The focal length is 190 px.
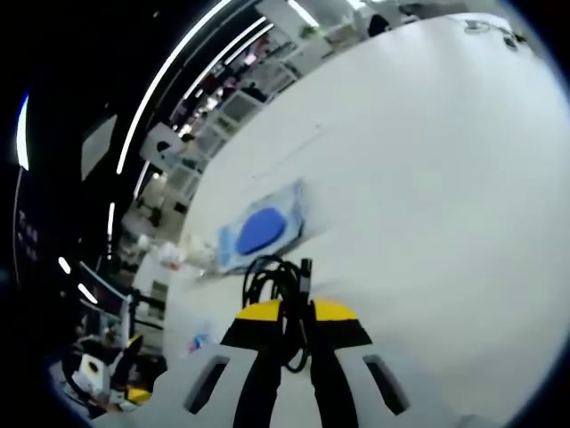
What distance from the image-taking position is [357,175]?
24.3cm

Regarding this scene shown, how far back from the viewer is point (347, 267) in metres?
0.191

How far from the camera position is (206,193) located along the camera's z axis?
71.9 centimetres

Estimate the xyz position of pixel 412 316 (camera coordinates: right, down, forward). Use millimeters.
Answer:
(103, 86, 124)

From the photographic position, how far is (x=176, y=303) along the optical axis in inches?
17.95

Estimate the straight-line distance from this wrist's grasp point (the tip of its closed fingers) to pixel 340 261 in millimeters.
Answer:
84

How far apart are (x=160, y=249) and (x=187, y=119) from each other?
3429 mm

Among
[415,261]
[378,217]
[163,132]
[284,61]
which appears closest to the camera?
[415,261]

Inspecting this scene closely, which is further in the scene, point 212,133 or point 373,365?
point 212,133

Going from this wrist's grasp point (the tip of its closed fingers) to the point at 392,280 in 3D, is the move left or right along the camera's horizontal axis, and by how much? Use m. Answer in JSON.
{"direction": "right", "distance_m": 0.081}

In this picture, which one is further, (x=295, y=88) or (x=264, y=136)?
(x=295, y=88)

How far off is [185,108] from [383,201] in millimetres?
3640

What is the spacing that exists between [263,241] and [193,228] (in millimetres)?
468

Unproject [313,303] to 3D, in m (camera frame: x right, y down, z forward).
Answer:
(0.011, 0.049, 0.100)

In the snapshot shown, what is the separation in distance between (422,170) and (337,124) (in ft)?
0.685

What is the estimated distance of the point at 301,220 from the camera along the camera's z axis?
0.233 meters

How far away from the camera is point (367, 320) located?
0.488 ft

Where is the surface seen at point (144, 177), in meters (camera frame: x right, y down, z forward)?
(-4.365, -1.150, 4.161)

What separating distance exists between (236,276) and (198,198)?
62.0 centimetres

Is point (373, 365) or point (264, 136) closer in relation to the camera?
point (373, 365)

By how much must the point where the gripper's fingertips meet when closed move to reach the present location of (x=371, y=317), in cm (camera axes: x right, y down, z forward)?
(6.2, 3.9, 2.0)

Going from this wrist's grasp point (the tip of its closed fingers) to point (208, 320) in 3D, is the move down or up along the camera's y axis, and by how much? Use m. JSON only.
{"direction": "down", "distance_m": 0.150}

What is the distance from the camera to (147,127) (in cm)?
366.6

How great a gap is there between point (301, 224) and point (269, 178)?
0.663 ft

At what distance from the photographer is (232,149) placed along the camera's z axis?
2.570 feet

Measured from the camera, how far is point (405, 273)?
0.485ft

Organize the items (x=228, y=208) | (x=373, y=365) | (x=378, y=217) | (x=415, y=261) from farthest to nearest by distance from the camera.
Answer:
(x=228, y=208) > (x=378, y=217) > (x=415, y=261) > (x=373, y=365)
